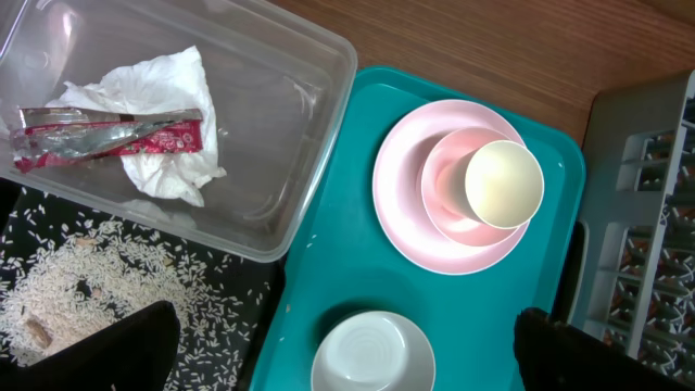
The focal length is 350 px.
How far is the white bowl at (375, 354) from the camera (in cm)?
35.6
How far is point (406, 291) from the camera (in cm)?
38.5
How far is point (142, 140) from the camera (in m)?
0.286
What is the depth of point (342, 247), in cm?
37.4
